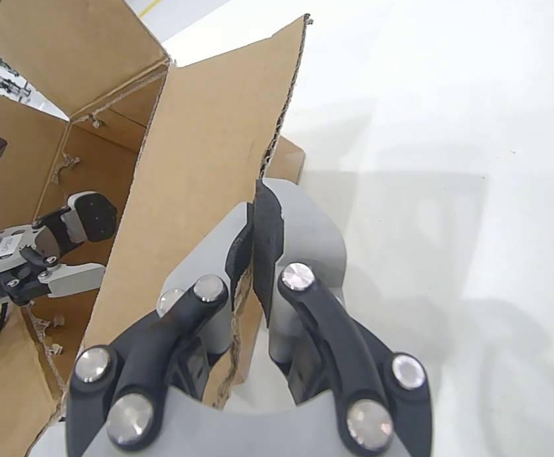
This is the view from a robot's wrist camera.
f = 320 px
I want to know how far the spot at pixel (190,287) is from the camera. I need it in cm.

8.8 centimetres, roughly.

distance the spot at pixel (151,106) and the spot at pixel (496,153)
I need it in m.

Close to 0.290 metres.

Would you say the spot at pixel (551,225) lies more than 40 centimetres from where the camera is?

No.

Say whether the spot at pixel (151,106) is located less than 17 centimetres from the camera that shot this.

No.

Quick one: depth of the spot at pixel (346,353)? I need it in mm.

The depth is 70 millimetres.

